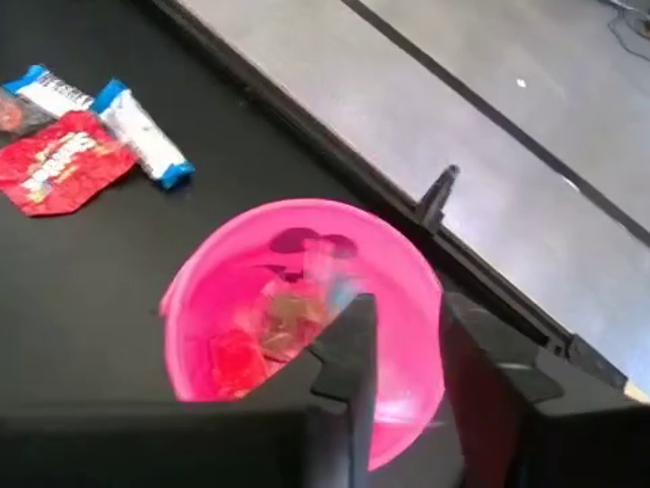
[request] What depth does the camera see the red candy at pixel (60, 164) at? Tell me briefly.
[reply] In camera coordinates, the red candy at pixel (60, 164) has a depth of 12.9 inches.
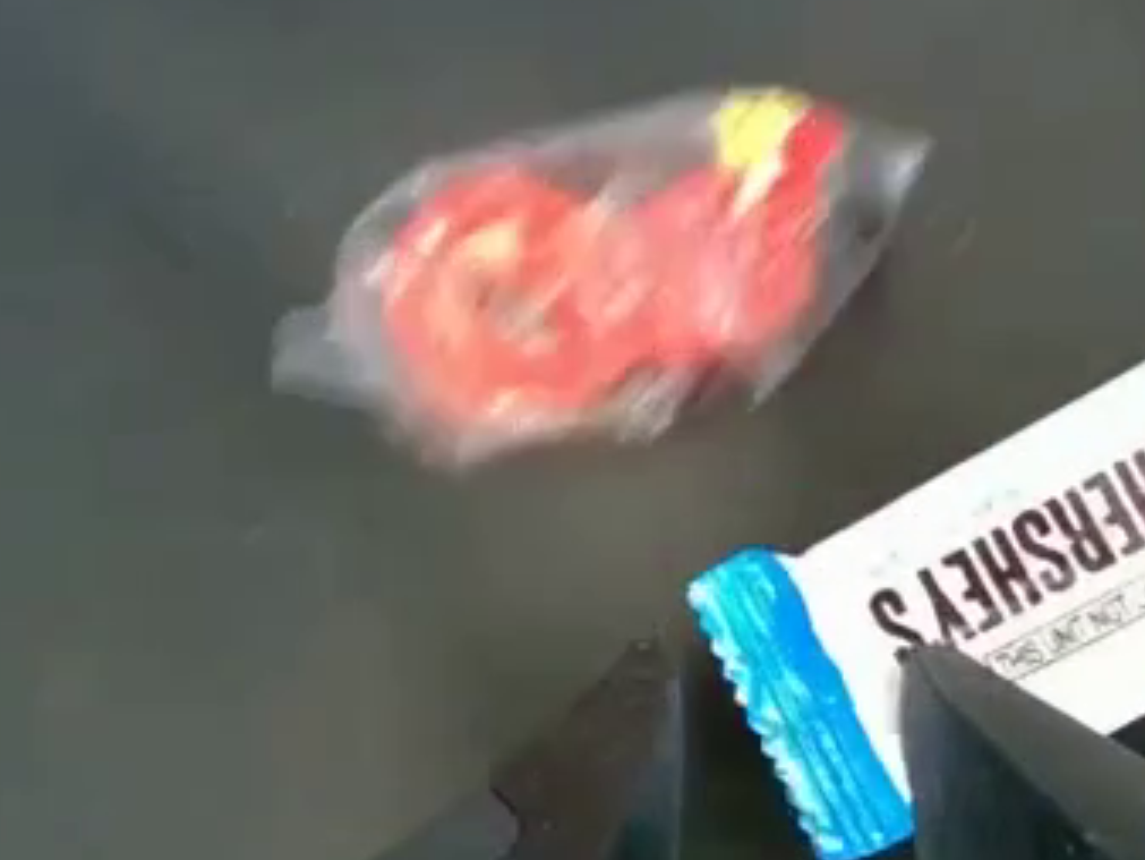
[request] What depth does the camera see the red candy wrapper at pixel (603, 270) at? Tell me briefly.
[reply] In camera coordinates, the red candy wrapper at pixel (603, 270) has a depth of 4.4 inches.
